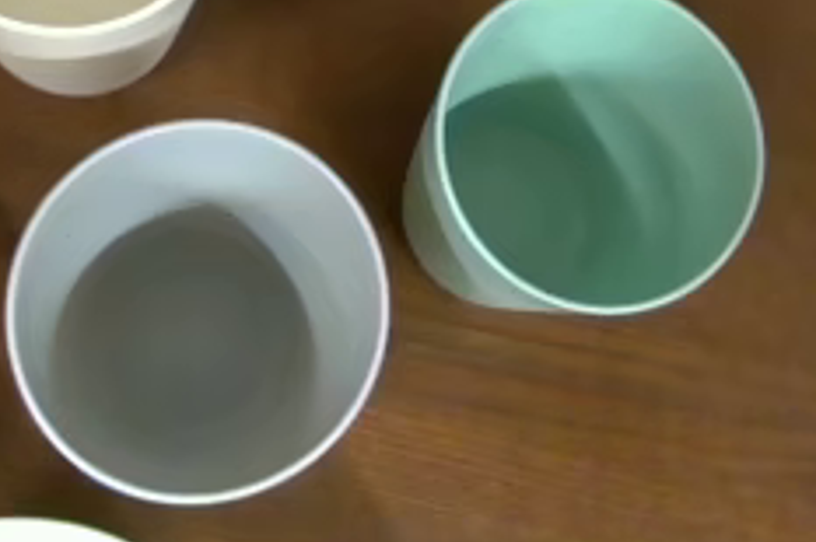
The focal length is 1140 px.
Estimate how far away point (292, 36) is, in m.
0.339
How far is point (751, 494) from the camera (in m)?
0.326
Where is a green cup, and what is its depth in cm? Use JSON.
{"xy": [586, 162], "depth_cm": 32.7}
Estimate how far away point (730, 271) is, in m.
0.342
